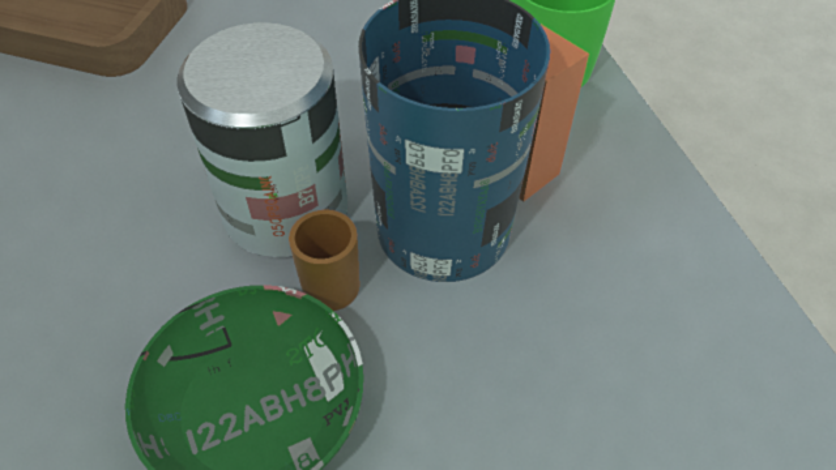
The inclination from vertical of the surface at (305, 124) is 0 degrees.
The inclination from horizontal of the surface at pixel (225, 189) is 89 degrees.
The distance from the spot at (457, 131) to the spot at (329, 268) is 3.9 in.
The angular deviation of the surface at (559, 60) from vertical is 90 degrees.
